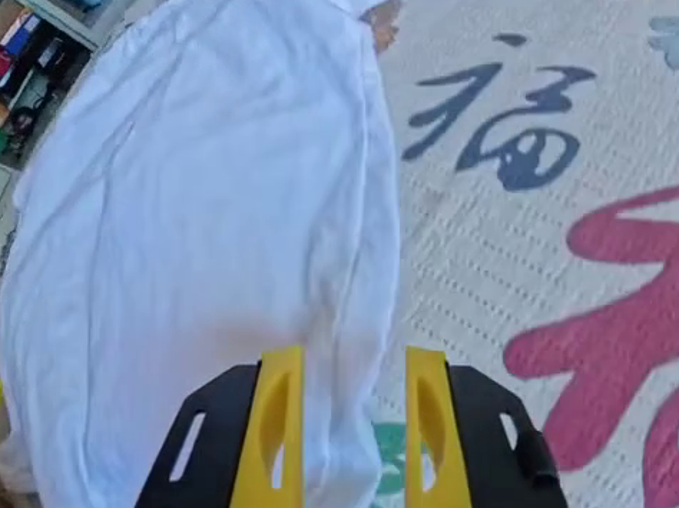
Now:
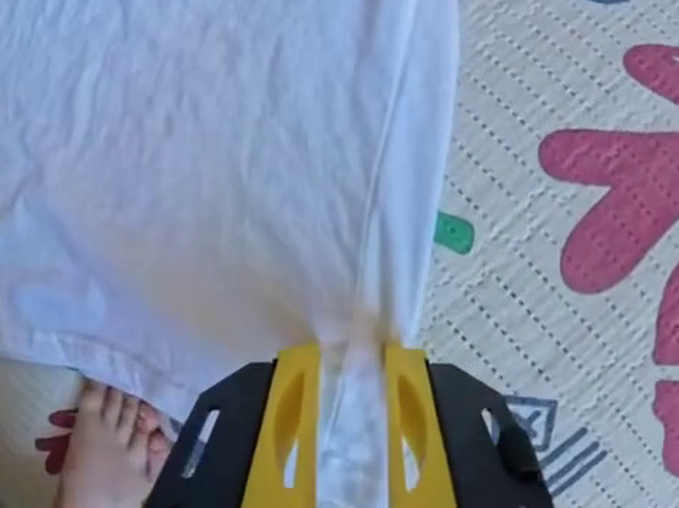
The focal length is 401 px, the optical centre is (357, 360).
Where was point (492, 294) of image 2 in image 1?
hidden
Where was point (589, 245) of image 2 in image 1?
[564, 429]
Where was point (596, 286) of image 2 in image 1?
[577, 464]
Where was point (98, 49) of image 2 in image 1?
[145, 305]
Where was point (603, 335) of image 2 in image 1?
[592, 503]
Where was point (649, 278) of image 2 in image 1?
[627, 442]
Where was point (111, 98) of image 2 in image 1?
[164, 350]
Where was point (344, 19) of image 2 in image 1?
[328, 273]
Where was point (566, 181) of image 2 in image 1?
[533, 378]
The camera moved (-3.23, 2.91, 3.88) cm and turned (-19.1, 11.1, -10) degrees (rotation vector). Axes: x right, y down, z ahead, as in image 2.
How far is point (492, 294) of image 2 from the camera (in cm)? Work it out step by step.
Same point in image 1: hidden, so can't triangulate
Estimated depth ≈ 14.2 cm
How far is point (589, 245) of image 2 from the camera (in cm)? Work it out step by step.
Same point in image 1: (564, 429)
Lens distortion: too large to triangulate
Estimated depth ≈ 13.0 cm
